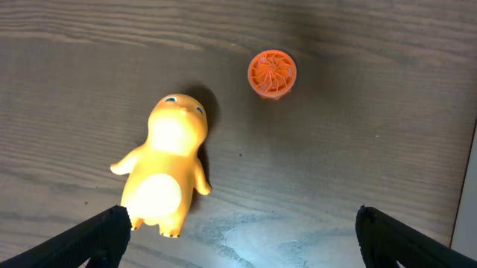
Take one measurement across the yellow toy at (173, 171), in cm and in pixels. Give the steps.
Physical size ≈ 8.8 cm
Edges: (138, 147), (206, 194)
Size in pixels = √((206 − 138)² + (194 − 147)²) = 83 px
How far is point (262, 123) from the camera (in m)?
0.28
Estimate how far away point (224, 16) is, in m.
0.30
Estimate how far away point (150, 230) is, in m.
0.28
